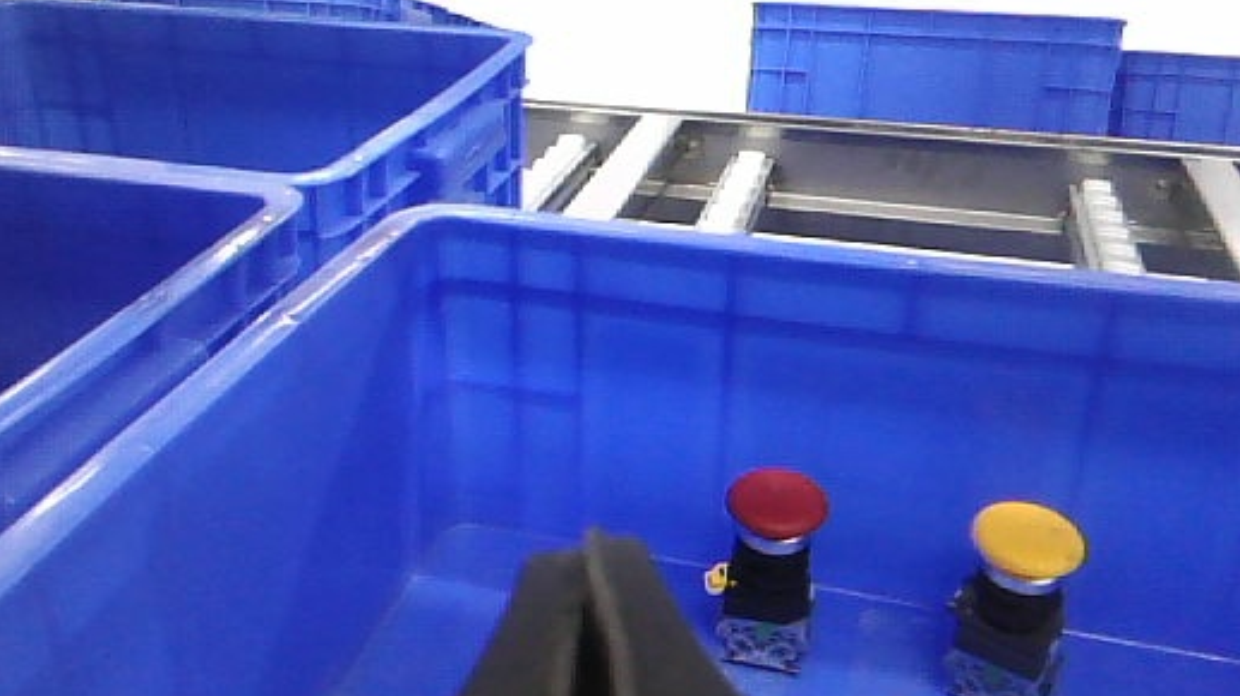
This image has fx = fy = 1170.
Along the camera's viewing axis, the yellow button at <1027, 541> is 0.413 meters out.
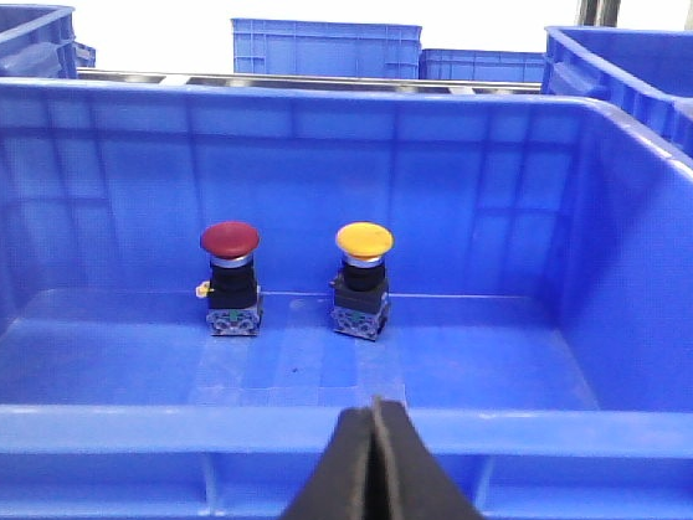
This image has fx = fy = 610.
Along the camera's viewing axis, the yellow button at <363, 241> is 0.396 meters out.
